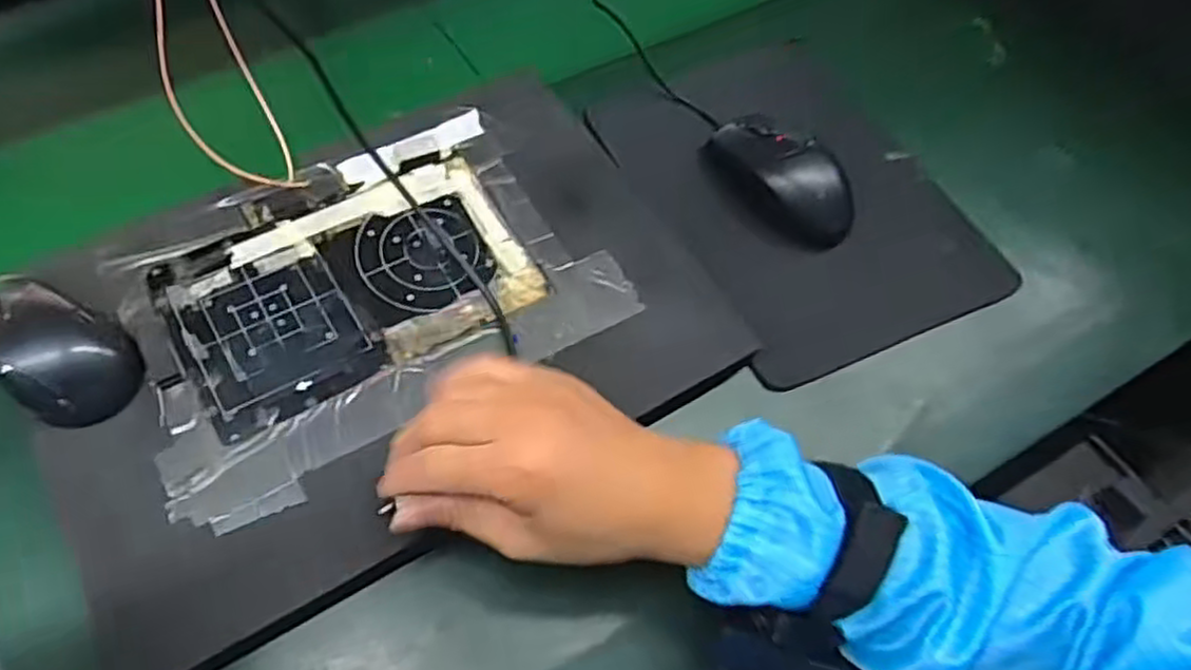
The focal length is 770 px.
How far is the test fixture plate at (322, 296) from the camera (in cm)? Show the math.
Endpoints: (158, 388), (511, 229)
Physical span ≈ 23.6 cm
Span in pixels = sqrt((511 - 158)^2 + (388 - 229)^2) = 387 px
Distance from the camera = focal length * physical span / span in pixels = 770 * 23.6 / 387 = 47.0 cm
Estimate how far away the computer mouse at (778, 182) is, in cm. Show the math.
Endpoints: (717, 127), (849, 233)
Physical span ≈ 11.8 cm
Span in pixels = sqrt((849 - 717)^2 + (233 - 127)^2) = 169 px
Distance from the camera = focal length * physical span / span in pixels = 770 * 11.8 / 169 = 53.8 cm
